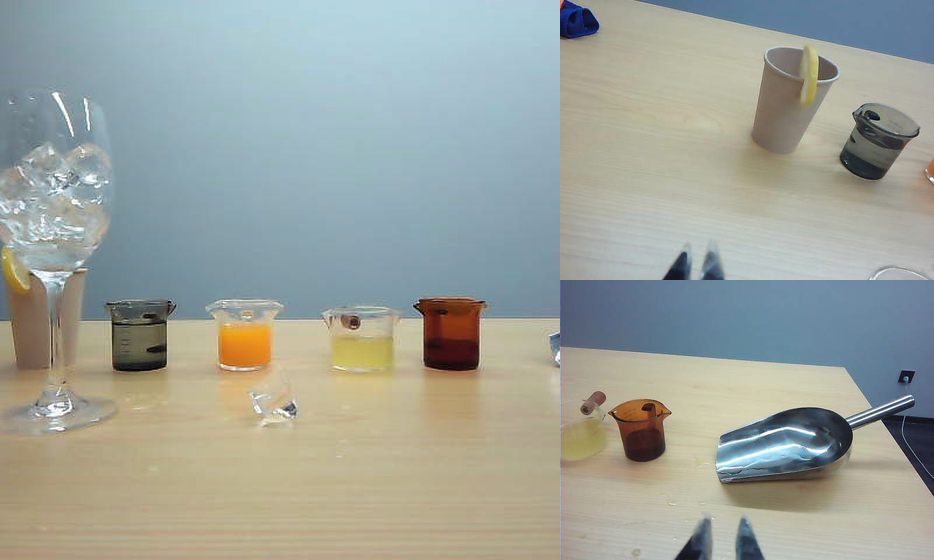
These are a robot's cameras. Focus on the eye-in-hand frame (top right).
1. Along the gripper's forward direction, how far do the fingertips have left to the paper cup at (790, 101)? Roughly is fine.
202 millimeters.
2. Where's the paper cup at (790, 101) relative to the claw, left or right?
Right.
